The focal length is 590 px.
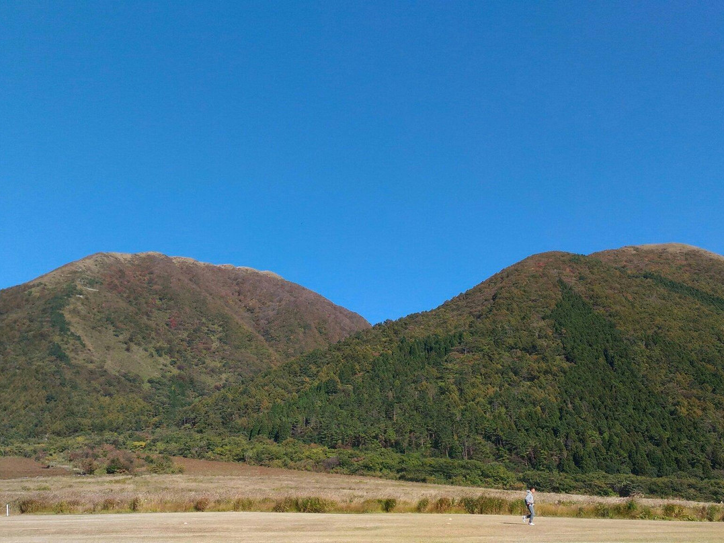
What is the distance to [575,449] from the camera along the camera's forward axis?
66.8 metres

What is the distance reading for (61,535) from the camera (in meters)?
18.2

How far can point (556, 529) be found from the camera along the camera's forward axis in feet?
66.8

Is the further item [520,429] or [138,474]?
[520,429]

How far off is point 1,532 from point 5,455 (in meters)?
69.5

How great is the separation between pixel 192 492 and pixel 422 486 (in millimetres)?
26015

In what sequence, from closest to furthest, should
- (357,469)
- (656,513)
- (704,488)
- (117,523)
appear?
(117,523)
(656,513)
(704,488)
(357,469)

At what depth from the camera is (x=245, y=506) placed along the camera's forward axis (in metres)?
27.4

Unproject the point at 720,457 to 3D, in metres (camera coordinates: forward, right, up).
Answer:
(64.02, 38.94, -20.25)

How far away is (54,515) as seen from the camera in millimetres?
25115

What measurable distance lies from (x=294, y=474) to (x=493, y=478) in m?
21.2

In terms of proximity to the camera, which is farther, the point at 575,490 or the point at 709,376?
the point at 709,376

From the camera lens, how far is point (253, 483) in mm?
50116

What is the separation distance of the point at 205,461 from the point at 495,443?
1441 inches

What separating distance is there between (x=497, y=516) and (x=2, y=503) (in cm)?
2518

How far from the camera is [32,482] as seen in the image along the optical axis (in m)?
48.7

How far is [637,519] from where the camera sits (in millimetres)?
24849

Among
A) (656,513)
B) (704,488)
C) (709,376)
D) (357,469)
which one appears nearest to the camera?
(656,513)

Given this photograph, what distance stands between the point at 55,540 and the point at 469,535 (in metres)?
12.2

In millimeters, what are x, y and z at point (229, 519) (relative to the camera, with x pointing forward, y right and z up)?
(22245, -4995, -9346)

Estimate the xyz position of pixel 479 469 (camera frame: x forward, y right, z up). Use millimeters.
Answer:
(64191, 12796, -21549)

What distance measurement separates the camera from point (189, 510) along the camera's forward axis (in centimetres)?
2685
